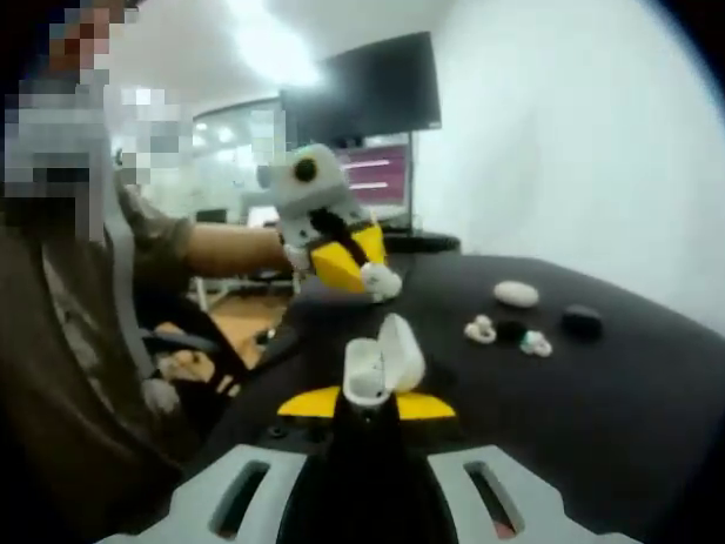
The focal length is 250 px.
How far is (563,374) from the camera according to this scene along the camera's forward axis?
13.1 centimetres

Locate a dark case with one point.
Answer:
(582, 321)

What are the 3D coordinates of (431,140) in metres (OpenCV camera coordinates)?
(0.487, -0.939, 1.542)

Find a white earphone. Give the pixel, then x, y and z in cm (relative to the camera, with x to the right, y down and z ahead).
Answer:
[382,281], at (1.1, 0.5, 14.2)

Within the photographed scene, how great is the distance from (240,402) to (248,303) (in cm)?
278.6

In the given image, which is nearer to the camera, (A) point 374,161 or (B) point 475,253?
(A) point 374,161

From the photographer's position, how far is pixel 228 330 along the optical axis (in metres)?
1.918

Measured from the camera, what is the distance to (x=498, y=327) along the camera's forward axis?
21.4 centimetres

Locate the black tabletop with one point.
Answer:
[649,381]

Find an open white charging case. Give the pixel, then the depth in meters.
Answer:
(382, 360), 0.120 meters

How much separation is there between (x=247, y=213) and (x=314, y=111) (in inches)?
84.52

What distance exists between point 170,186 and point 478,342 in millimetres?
3549

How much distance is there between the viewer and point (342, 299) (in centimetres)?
32.6

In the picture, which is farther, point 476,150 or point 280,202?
point 476,150

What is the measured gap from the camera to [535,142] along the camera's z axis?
600 millimetres

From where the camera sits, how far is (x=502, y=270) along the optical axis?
498 mm

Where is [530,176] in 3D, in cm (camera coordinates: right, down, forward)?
(57.9, -33.4, 67.1)

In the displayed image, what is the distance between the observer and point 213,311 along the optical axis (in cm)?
231.7

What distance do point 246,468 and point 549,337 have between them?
0.853ft

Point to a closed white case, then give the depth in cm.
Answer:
(517, 294), 27.1 cm

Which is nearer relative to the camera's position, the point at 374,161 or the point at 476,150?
the point at 374,161

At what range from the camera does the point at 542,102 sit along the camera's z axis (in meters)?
0.499
